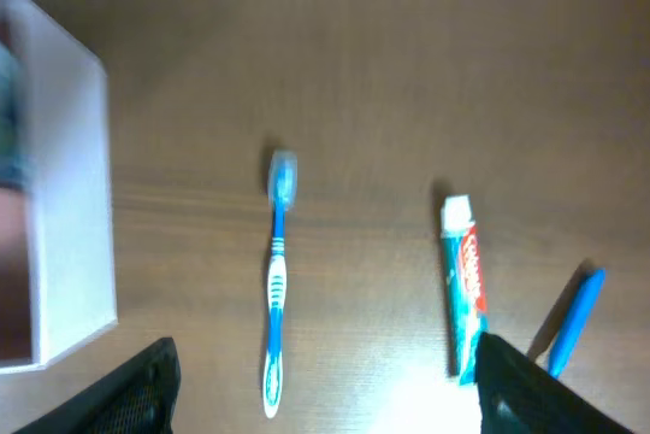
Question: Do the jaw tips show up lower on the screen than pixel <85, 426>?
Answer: No.

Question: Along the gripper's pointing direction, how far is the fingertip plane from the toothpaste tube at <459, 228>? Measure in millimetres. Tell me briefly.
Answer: Roughly 188 mm ahead of the tips.

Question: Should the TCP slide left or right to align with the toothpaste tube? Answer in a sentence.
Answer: For the toothpaste tube, it's right.

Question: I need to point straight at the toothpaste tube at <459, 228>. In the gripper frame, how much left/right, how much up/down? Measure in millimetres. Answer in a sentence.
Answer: Move the gripper 107 mm to the right and 57 mm down.

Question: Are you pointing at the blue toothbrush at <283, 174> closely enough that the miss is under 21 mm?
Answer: no

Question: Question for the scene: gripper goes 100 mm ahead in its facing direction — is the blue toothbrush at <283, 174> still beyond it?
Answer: yes

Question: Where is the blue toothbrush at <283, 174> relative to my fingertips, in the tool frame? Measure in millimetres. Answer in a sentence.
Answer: The fingertips will meet the blue toothbrush at <283, 174> after a gripper-frame move of 24 mm to the left, 22 mm down and 208 mm forward.

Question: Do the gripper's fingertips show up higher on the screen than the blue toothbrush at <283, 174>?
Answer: No.

